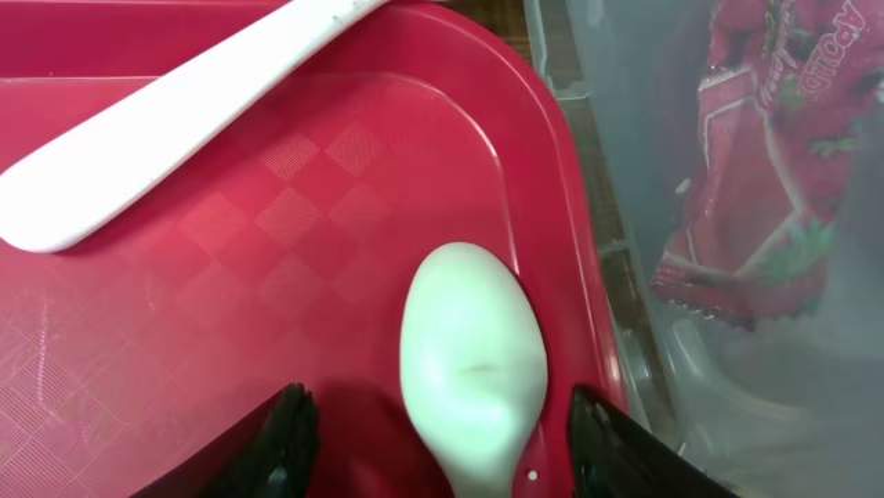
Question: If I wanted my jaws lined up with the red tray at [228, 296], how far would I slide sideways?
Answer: Left by 4.9 cm

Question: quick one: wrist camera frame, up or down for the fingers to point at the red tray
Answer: Up

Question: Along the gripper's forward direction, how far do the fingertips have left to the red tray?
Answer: Approximately 1.7 cm

